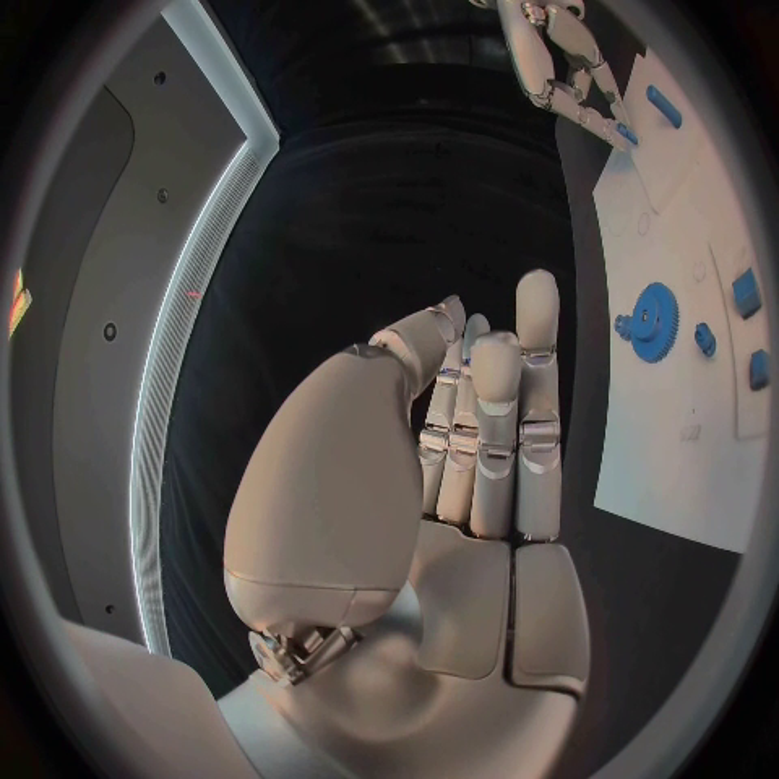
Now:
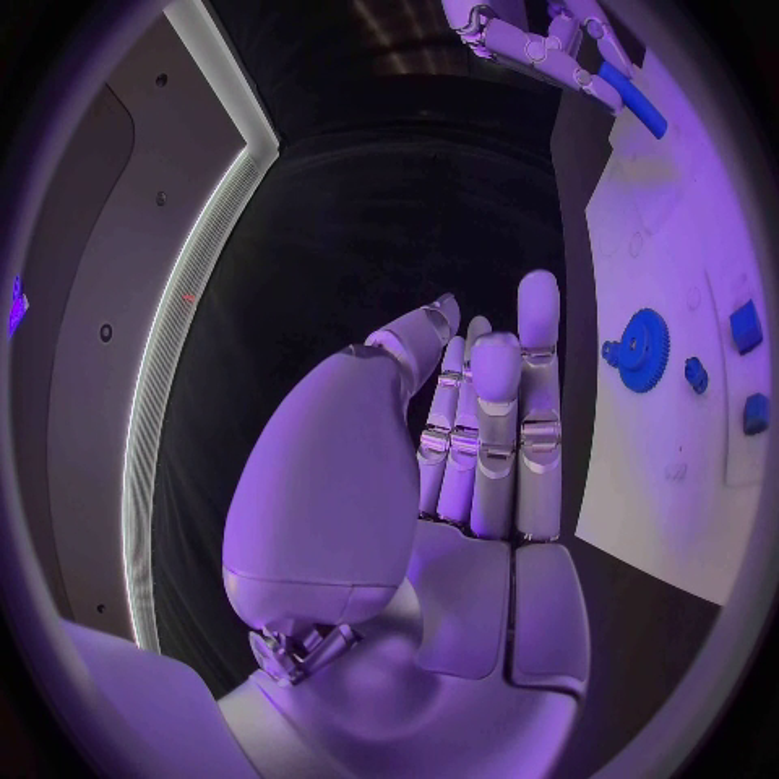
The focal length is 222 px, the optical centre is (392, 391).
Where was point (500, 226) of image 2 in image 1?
[506, 213]
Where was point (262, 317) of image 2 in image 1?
[268, 310]
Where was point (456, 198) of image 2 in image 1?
[461, 186]
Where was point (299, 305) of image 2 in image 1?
[306, 296]
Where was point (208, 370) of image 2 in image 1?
[214, 366]
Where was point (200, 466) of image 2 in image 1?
[208, 462]
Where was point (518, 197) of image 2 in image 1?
[522, 184]
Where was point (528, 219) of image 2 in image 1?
[533, 206]
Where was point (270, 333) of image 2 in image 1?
[276, 325]
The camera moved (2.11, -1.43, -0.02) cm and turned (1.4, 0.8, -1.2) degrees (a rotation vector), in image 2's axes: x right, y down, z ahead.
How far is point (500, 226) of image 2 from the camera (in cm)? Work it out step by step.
In image 1: (506, 213)
Lens distortion: too large to triangulate
Depth by eye ≈ 61.5 cm
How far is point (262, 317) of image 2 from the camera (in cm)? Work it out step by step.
In image 1: (268, 310)
Lens distortion: too large to triangulate
Depth by eye ≈ 79.6 cm
